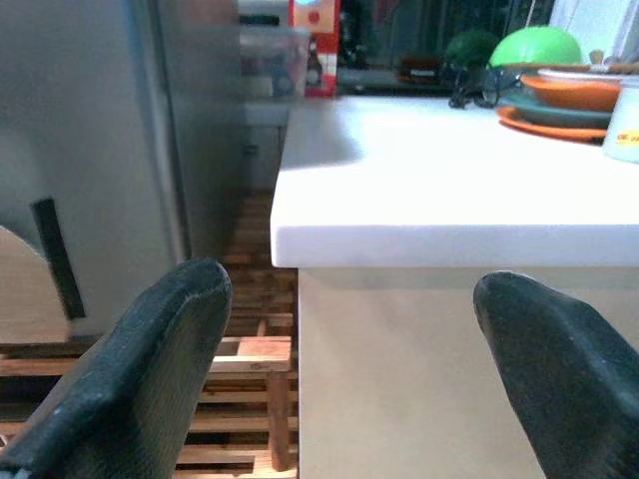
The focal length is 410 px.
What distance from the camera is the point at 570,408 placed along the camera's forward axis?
67 mm

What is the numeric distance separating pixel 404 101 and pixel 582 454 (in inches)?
31.50

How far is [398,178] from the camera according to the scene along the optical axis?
0.38m

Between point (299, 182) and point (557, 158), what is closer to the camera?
point (299, 182)

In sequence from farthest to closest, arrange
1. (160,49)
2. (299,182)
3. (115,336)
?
(299,182), (160,49), (115,336)

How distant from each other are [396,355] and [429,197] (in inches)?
5.43

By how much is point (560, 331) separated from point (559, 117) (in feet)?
1.80

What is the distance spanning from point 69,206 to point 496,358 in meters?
0.31

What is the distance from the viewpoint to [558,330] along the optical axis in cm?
7.1

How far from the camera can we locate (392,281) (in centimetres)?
30.5

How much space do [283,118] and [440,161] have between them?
1.186ft

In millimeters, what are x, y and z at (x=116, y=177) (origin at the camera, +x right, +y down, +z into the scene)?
(-152, -45, 298)

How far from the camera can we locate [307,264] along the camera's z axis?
0.965ft

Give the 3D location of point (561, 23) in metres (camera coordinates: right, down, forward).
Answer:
(0.539, -0.487, 0.913)

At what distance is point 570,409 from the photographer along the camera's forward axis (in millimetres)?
67

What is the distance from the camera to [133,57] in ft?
0.88

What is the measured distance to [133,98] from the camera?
0.914ft

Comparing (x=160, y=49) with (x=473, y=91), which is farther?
(x=473, y=91)

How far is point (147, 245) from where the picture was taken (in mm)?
324

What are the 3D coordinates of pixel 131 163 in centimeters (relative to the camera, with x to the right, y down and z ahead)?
(-14.0, -5.5, 29.6)

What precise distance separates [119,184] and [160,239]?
2.06 inches

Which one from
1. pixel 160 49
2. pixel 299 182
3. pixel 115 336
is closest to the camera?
pixel 115 336

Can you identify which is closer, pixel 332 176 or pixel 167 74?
pixel 167 74
